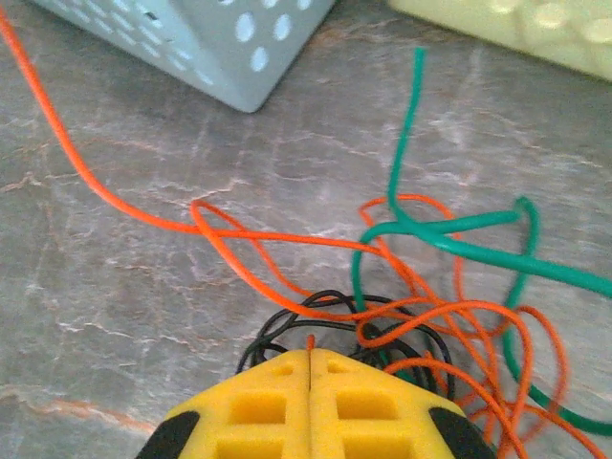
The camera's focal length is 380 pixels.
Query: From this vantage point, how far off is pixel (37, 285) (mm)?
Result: From the viewpoint of this photo, pixel (37, 285) is 158 mm away.
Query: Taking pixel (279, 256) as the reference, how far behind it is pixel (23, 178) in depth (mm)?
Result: Pixel (23, 178) is more remote from the camera than pixel (279, 256) by 37 mm.
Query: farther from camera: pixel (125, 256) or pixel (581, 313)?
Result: Seen from the camera, of pixel (125, 256) and pixel (581, 313) the further one is pixel (125, 256).
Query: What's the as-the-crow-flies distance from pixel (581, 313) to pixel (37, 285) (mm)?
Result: The segment joining pixel (581, 313) and pixel (37, 285) has a length of 205 mm.
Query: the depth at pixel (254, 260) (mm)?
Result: From the viewpoint of this photo, pixel (254, 260) is 140 mm away.
